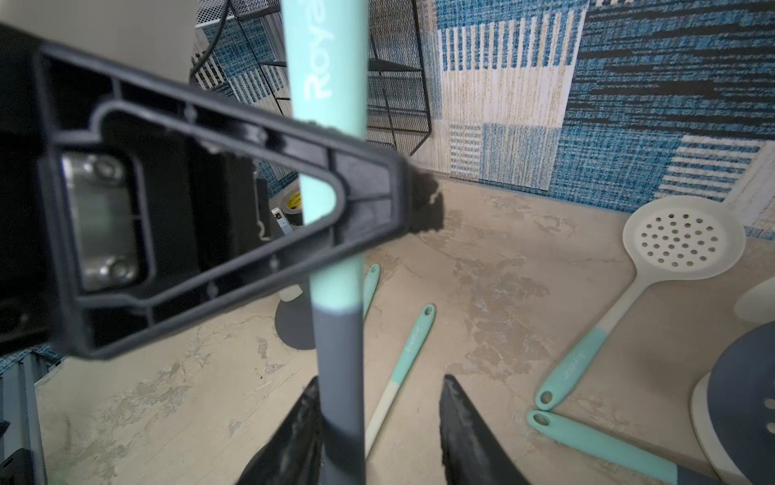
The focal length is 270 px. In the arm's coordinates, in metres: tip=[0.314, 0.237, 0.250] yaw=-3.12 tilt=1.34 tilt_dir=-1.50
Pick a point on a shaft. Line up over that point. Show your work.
Shaft: pixel (337, 357)
Going straight down, the gripper lands at: (384, 395)
Error right in the picture: about -0.007 m
Error up in the picture: about -0.003 m
Picture right, in the arm's axes = (cos(yaw), sin(yaw)) = (cos(-3.12), sin(-3.12)) = (-1.000, -0.022)
Picture up, in the arm's axes = (-sin(yaw), cos(yaw)) = (0.022, -1.000)
Move = error right * picture right + error up * picture up = -0.007 * (-1.000, -0.022) + (-0.003) * (0.022, -1.000) = (0.007, 0.003) m
New position = tip + move = (0.314, 0.237) + (0.007, 0.003) = (0.321, 0.240) m
Length of the move = sqrt(0.007^2 + 0.003^2) = 0.008 m
Lined up already (within 0.02 m)? 0.008 < 0.02, so yes
